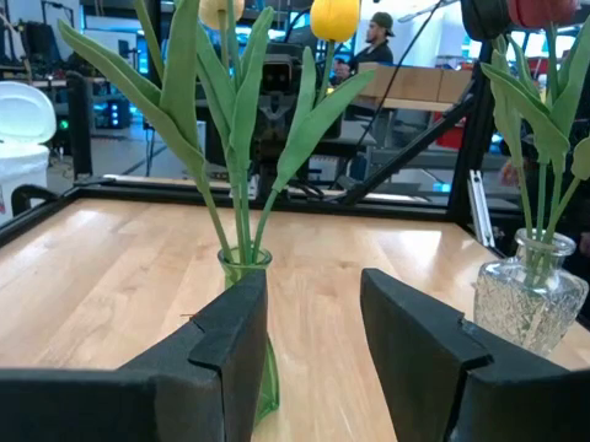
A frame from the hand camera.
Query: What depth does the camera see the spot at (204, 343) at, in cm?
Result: Approximately 6.6 centimeters.
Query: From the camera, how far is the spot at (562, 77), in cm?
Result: Roughly 30.0 centimeters.
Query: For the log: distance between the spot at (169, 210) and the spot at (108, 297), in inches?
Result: It's about 11.9 inches.
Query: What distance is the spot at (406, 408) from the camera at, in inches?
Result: About 3.1 inches from the camera.
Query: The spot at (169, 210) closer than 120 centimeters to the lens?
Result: Yep
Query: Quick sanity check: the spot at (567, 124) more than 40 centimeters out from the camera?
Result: Nope
